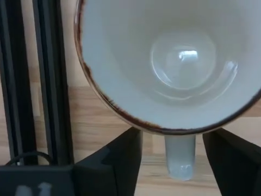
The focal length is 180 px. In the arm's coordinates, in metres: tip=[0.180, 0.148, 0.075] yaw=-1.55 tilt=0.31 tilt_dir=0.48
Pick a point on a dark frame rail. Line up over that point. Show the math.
Dark frame rail: at (17, 82)
Where the gripper would land: (176, 111)
Error right in the image ≈ -0.183 m
Error up in the image ≈ 0.035 m
Image right, in the arm's axes = (cos(yaw), sin(yaw)) = (cos(-1.55), sin(-1.55)) = (0.021, -1.000)
Image up, in the arm's axes = (-sin(yaw), cos(yaw)) = (1.000, 0.021)
Move = error right × image right + error up × image up = -0.183 × (0.021, -1.000) + 0.035 × (1.000, 0.021) = (0.031, 0.184) m
Goal = tip + move = (0.180, 0.148) + (0.031, 0.184) = (0.211, 0.332) m
Length of the move = √(0.031² + 0.184²) = 0.187 m
Already lined up (within 0.02 m)? 0.187 ≥ 0.02, so no
